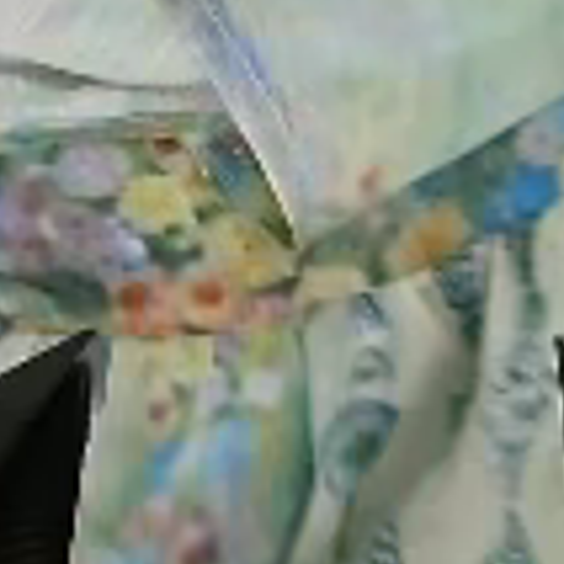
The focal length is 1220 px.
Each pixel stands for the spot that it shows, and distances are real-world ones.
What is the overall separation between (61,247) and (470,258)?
0.087 m

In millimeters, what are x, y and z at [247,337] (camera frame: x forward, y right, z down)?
(265, -7, 12)

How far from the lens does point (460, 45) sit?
0.786 ft

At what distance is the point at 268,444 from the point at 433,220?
0.203ft

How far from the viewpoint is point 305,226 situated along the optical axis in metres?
0.255

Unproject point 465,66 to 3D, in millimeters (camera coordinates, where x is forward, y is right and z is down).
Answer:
(241, 37, -43)

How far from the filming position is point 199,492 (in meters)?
0.275

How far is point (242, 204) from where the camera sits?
0.254 metres

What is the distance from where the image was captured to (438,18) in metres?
0.238

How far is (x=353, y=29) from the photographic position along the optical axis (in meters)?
0.240

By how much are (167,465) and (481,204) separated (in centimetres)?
9.1

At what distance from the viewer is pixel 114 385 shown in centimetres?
27.0

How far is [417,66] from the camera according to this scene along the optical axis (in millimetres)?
241

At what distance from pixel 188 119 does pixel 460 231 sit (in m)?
0.061

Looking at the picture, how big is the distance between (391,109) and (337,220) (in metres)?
0.026

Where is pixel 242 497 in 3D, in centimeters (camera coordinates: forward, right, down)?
(27.4, -0.9, 4.8)

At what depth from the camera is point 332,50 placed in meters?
0.242

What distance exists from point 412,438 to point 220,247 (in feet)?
0.191
